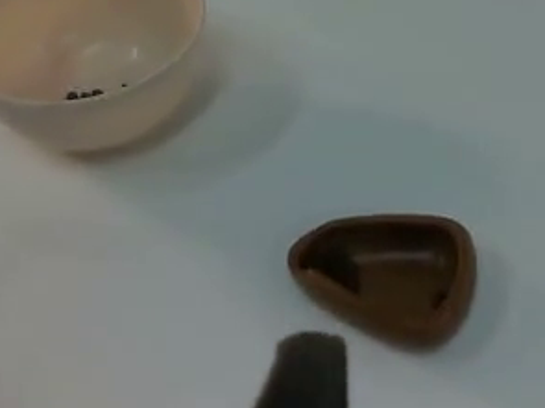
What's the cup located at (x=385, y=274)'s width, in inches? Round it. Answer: 4
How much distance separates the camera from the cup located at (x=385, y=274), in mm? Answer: 578
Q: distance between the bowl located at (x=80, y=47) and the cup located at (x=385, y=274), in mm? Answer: 264
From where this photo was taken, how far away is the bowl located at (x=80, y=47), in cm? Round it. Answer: 72
